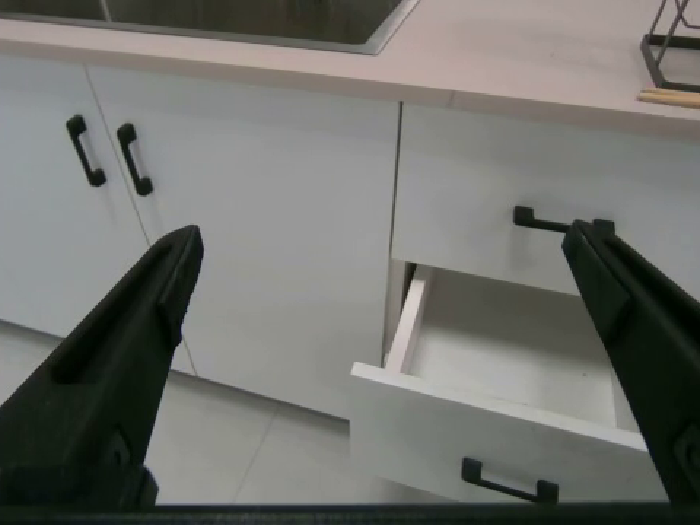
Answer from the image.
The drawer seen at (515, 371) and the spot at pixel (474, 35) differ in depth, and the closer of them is the spot at pixel (474, 35).
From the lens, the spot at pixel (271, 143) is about 0.565 m away.
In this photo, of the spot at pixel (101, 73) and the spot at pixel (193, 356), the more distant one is the spot at pixel (193, 356).
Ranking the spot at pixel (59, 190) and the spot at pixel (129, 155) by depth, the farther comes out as the spot at pixel (59, 190).
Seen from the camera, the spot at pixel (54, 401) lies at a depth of 0.076 m.
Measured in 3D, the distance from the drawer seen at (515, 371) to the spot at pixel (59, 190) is 0.744 m.
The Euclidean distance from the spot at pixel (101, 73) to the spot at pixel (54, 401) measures 0.607 m.
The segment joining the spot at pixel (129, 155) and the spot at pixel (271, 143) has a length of 0.197 m.
